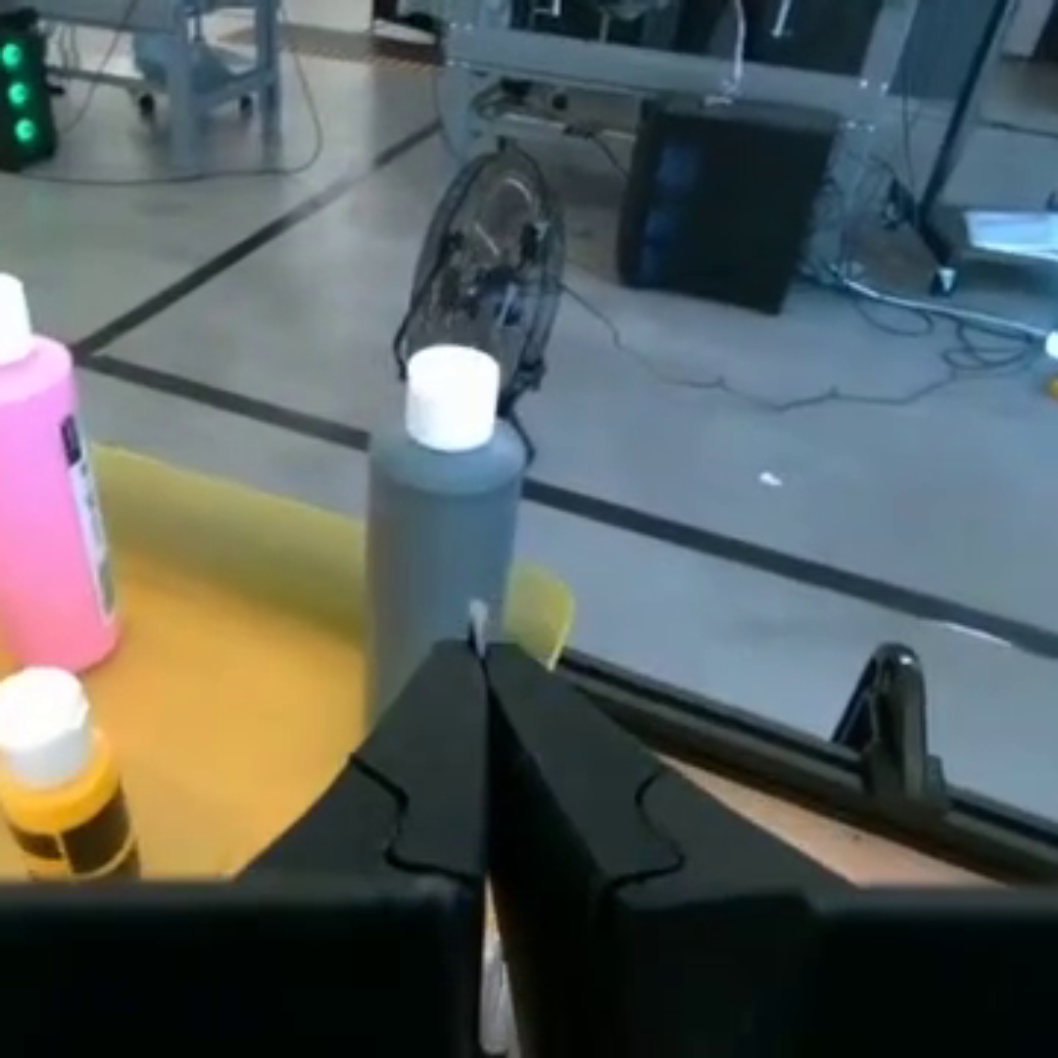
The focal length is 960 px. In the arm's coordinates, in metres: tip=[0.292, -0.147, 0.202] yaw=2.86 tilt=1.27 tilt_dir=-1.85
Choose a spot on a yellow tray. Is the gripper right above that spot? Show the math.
Yellow tray: at (221, 636)
Going straight down, the gripper lands: below the picture
Offset right in the picture ~ -0.087 m
Offset up in the picture ~ 0.226 m
Picture right, in the arm's axes = (cos(yaw), sin(yaw)) = (cos(2.86), sin(2.86)) = (-0.961, 0.278)
Picture up, in the arm's axes = (-sin(yaw), cos(yaw)) = (-0.278, -0.961)
Move = offset right * picture right + offset up * picture up = -0.087 * (-0.961, 0.278) + 0.226 * (-0.278, -0.961) = (0.021, -0.241) m
Goal = tip + move = (0.292, -0.147) + (0.021, -0.241) = (0.313, -0.388) m
Distance to move = sqrt(0.021**2 + (-0.241)**2) = 0.242 m
Lined up (within 0.02 m)? 0.242 >= 0.02, so no
